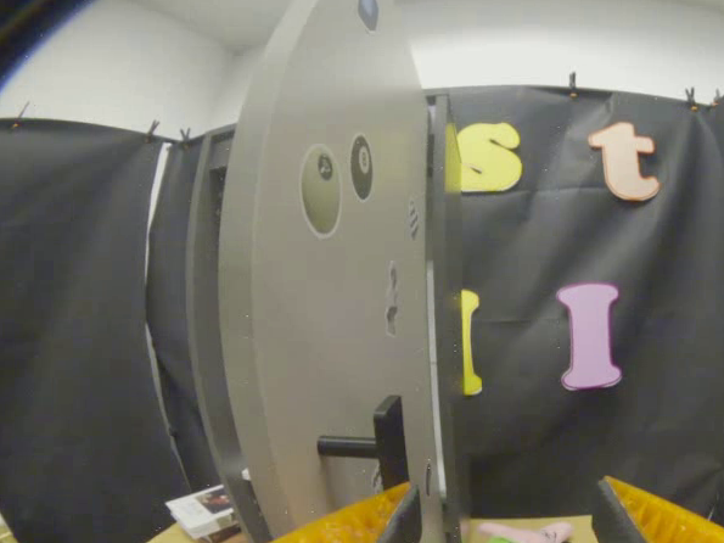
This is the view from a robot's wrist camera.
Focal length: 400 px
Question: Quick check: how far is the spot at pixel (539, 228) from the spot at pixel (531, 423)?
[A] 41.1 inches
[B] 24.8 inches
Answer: [B] 24.8 inches

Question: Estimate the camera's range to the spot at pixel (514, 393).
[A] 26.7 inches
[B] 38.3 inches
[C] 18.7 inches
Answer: [B] 38.3 inches

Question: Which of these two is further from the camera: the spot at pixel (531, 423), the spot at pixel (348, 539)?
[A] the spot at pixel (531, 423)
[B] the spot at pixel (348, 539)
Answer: [A] the spot at pixel (531, 423)

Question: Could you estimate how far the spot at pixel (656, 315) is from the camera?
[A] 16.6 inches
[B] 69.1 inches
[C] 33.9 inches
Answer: [C] 33.9 inches

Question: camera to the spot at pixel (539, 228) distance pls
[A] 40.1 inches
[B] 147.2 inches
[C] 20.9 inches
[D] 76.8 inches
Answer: [A] 40.1 inches

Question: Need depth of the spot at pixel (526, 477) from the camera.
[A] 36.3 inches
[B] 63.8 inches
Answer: [A] 36.3 inches

